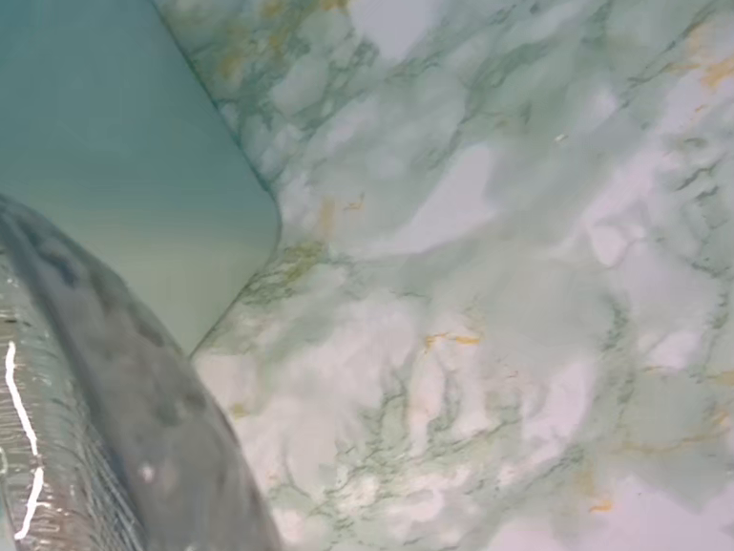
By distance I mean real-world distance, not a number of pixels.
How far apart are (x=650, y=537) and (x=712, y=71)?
0.152 meters

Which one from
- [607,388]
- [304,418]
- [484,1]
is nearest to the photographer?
[607,388]

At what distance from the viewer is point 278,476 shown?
0.333 meters

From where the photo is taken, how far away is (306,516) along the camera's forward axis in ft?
1.054

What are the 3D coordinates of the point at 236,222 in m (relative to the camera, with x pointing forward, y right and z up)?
(0.302, -0.062, 0.022)

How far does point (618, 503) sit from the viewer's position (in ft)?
0.802

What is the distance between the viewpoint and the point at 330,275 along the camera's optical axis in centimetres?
31.6

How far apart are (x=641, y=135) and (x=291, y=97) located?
16.2 centimetres

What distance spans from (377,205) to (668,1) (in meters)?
0.125

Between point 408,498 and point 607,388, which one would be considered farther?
point 408,498

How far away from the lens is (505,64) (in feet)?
0.901

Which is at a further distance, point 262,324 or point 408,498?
point 262,324

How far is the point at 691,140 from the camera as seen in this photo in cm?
23.9

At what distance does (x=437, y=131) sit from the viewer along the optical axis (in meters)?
0.289

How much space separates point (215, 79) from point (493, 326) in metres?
0.202

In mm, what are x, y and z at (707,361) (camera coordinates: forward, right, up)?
(232, 114, -29)

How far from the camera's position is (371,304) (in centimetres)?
30.3

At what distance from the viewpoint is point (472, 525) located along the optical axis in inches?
10.79

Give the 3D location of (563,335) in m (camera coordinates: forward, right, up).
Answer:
(0.258, 0.074, -0.024)

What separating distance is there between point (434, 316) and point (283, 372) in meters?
0.090

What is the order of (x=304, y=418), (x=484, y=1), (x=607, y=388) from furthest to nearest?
(x=304, y=418)
(x=484, y=1)
(x=607, y=388)

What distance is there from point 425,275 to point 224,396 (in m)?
0.139

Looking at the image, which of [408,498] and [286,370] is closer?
[408,498]
